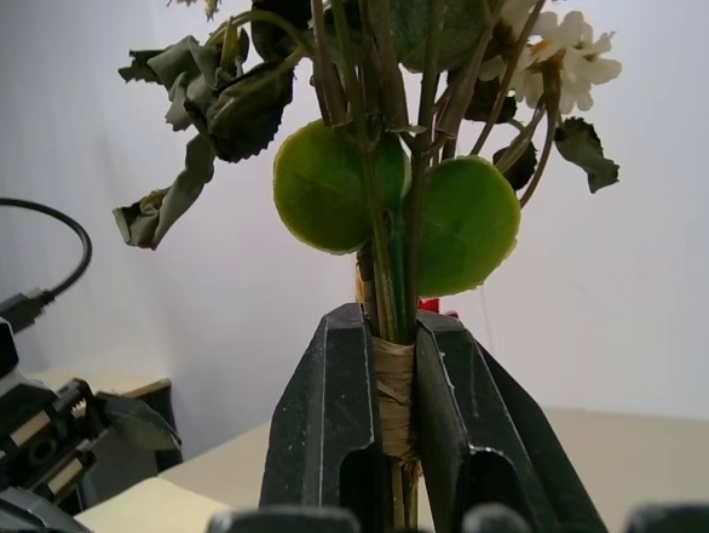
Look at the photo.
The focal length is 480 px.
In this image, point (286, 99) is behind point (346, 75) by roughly 2.2 centimetres.
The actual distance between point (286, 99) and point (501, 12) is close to 4.6 centimetres.
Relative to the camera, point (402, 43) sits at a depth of 8.3 centimetres.
